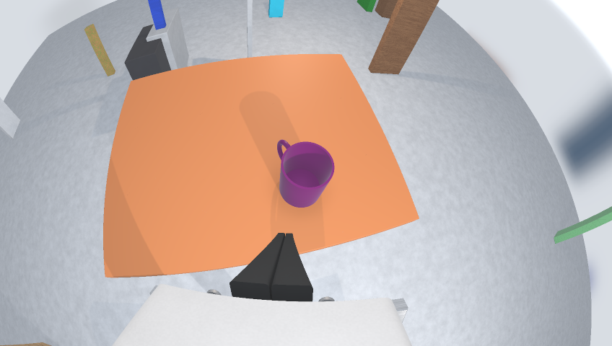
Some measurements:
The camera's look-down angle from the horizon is 63°.
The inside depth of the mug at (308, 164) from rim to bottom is 10.0 cm.
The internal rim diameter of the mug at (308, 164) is 8.5 cm.
